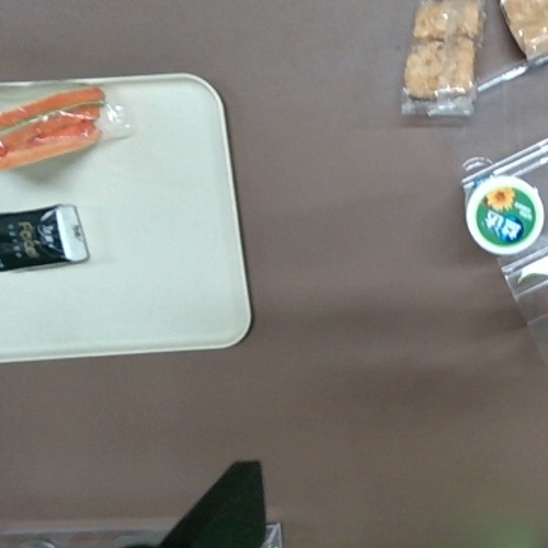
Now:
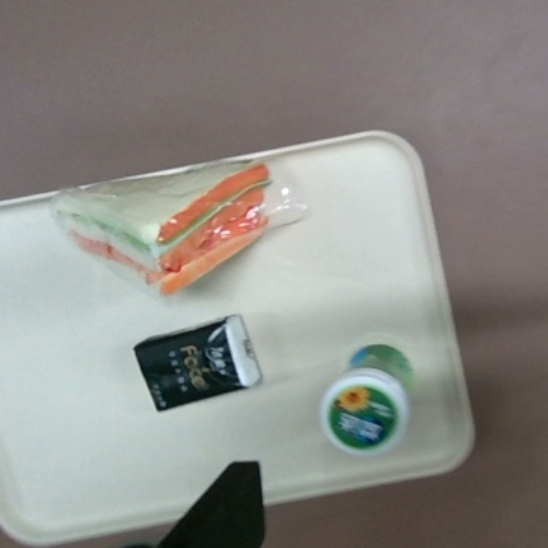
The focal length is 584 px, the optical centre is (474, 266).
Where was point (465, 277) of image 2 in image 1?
[256, 197]
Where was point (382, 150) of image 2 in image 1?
[195, 90]
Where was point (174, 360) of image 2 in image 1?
[12, 231]
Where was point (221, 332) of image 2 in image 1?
[52, 215]
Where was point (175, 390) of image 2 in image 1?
[12, 255]
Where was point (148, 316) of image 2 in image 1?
[0, 198]
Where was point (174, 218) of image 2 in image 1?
[1, 115]
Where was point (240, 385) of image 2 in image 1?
[65, 258]
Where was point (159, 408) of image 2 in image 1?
out of view
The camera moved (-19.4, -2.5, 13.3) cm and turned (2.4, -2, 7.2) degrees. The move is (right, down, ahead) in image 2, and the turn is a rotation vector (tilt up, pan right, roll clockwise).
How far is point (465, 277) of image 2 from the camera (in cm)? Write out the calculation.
Match in image 1: (256, 197)
Lens distortion: small
Corrected for the turn = (256, 197) rotated by (-2.4, 2, -7.2) degrees = (274, 248)
Shift in x = 274 - 465 = -191 px
Pixels from centre = 274 - 474 = -200 px
Depth = (focal length * move right - pixels from centre * move ahead) / shift = (584 * (-19.4) - (-200) * 13.3) / (-191) = (-11329.6 - (-2660)) / (-191) = -8669.6 / (-191) = 45.4 cm
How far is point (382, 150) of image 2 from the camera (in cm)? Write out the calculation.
Match in image 1: (195, 90)
Lens distortion: small
Corrected for the turn = (195, 90) rotated by (-2.4, 2, -7.2) degrees = (205, 153)
Shift in x = 205 - 382 = -177 px
Pixels from centre = 205 - 474 = -269 px
Depth = (focal length * move right - pixels from centre * move ahead) / shift = (584 * (-19.4) - (-269) * 13.3) / (-177) = (-11329.6 - (-3577.7)) / (-177) = -7751.9 / (-177) = 43.8 cm
